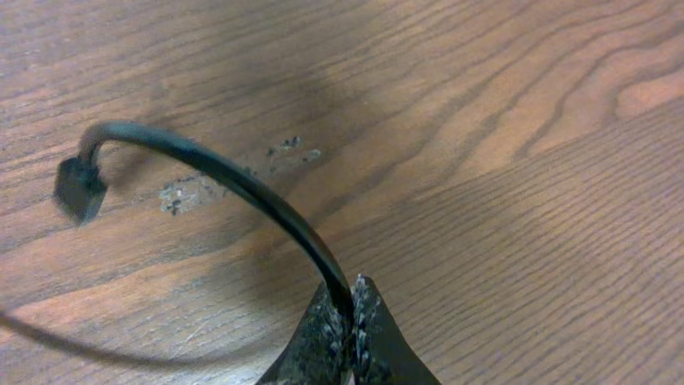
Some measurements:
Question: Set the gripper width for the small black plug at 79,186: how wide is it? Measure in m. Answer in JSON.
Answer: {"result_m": 0.024}

